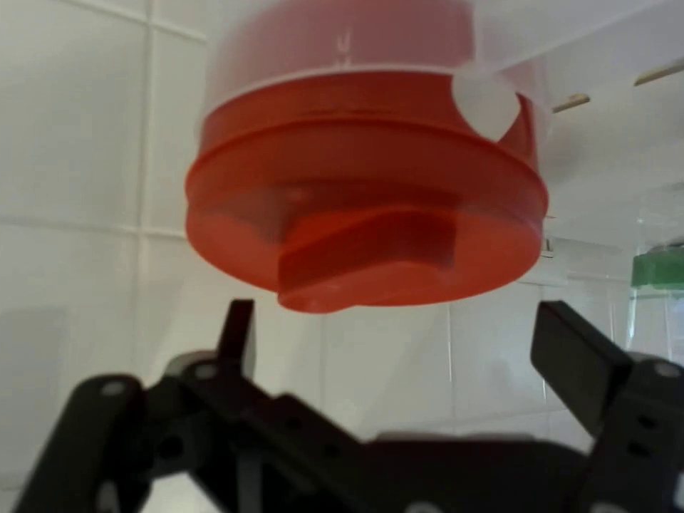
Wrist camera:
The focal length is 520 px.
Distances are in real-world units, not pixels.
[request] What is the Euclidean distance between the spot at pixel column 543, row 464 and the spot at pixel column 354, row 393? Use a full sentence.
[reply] The real-world distance between the spot at pixel column 543, row 464 and the spot at pixel column 354, row 393 is approximately 9.4 inches.
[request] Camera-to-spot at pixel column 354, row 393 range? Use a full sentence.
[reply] Seen from the camera, the spot at pixel column 354, row 393 lies at a depth of 12.8 inches.
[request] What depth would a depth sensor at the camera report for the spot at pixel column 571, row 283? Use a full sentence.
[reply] The distance between the camera and the spot at pixel column 571, row 283 comes out to 18.4 inches.
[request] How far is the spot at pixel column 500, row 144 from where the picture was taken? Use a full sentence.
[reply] The distance between the camera and the spot at pixel column 500, row 144 comes out to 5.5 inches.
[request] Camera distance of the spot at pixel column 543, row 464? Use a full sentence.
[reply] From the viewpoint of this photo, the spot at pixel column 543, row 464 is 3.7 inches away.
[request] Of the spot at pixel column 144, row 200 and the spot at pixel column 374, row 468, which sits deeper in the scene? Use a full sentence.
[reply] Between the spot at pixel column 144, row 200 and the spot at pixel column 374, row 468, the one lying at greater depth is the spot at pixel column 144, row 200.
